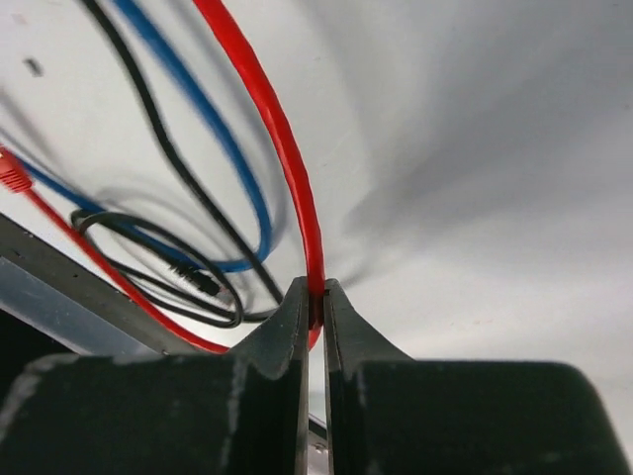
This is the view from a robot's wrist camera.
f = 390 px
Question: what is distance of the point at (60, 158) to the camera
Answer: About 22.2 cm.

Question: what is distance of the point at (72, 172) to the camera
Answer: About 22.8 cm.

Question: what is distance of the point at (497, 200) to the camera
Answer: About 12.4 cm.

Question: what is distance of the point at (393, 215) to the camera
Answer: About 14.8 cm.

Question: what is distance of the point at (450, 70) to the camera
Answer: About 10.1 cm.

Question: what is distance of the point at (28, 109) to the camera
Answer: About 19.7 cm.

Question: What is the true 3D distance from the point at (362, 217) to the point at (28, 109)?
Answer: About 18.3 cm.

